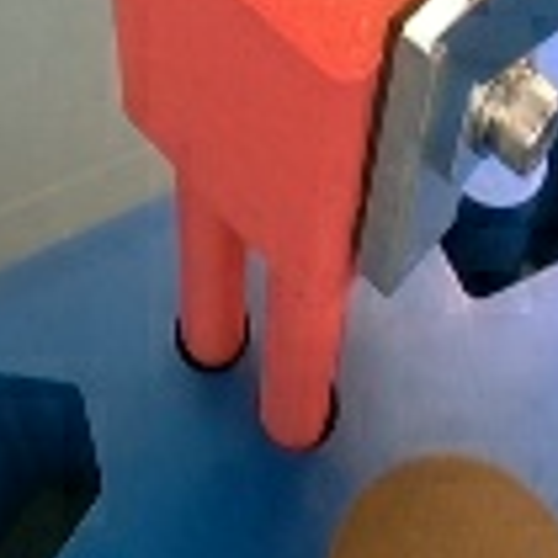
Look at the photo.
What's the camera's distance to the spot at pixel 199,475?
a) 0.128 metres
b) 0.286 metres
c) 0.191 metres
c)
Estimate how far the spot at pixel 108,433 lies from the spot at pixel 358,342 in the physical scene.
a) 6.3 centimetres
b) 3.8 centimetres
a)
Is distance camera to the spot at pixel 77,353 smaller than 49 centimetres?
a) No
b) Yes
b)
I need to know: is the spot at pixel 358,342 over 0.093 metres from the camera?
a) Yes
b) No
a)
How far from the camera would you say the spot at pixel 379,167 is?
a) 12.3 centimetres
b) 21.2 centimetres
a)
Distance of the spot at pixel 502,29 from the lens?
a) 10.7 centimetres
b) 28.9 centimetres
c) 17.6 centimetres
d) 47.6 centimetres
a)
